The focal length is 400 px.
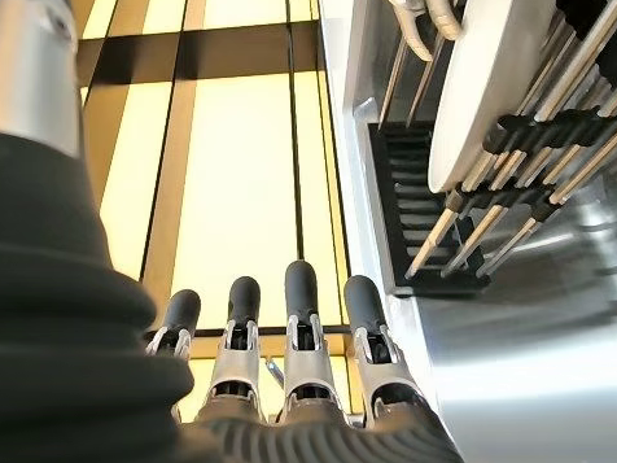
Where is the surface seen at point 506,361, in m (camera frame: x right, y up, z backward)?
(0.137, -0.091, -0.311)

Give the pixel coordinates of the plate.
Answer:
[484, 62]

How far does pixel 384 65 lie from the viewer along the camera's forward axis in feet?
1.40

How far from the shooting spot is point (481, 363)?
0.31m

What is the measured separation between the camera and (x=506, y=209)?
0.28 meters

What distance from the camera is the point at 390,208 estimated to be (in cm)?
38.9

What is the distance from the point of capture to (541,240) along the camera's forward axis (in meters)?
0.35

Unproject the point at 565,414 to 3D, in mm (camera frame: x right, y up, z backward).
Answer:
(165, -119, -293)

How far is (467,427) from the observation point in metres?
0.29

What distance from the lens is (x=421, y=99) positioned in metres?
0.41

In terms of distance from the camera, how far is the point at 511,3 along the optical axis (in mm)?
165
